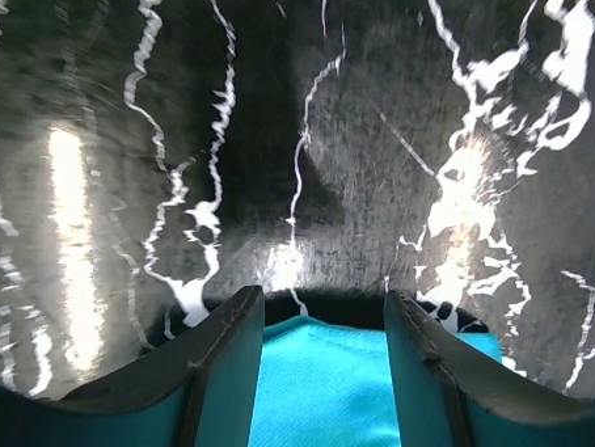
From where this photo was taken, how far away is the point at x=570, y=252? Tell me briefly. The scene depth at the point at x=570, y=252 is 20.4 centimeters.
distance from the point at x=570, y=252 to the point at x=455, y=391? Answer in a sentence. The real-world distance between the point at x=570, y=252 and the point at x=455, y=391 is approximately 15.9 centimeters.
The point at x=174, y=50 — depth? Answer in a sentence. From where the picture was taken, the point at x=174, y=50 is about 15.3 centimeters away.
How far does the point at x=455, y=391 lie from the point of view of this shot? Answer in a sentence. From the lens, the point at x=455, y=391 is about 7.3 centimeters away.
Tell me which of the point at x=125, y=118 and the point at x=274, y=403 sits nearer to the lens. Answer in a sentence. The nearer to the camera, of the point at x=125, y=118 and the point at x=274, y=403, is the point at x=125, y=118.
